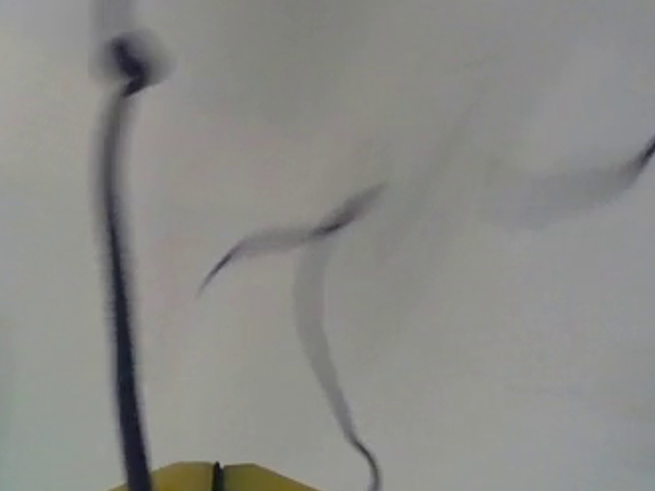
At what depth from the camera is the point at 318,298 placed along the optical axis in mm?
295

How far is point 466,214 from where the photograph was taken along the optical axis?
0.273 metres

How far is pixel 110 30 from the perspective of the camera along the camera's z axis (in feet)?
1.143

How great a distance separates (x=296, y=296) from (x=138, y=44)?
0.450 feet

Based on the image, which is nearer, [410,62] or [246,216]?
[410,62]

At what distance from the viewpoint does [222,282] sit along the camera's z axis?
0.314 meters

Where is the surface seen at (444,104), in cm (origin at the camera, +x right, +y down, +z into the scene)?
(3.9, -4.9, 27.8)

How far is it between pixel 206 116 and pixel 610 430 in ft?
0.613

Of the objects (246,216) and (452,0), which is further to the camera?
(246,216)

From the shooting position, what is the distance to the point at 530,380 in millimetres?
261

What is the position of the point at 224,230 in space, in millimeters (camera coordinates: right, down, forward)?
(-42, -6, 315)

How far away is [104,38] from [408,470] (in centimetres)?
22.8

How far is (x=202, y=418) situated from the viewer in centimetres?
31.4

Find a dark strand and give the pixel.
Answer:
(120, 262)

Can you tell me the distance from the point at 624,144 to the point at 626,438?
8.8cm

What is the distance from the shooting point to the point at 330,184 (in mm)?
295

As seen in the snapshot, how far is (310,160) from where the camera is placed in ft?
0.982

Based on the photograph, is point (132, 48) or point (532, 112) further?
point (132, 48)
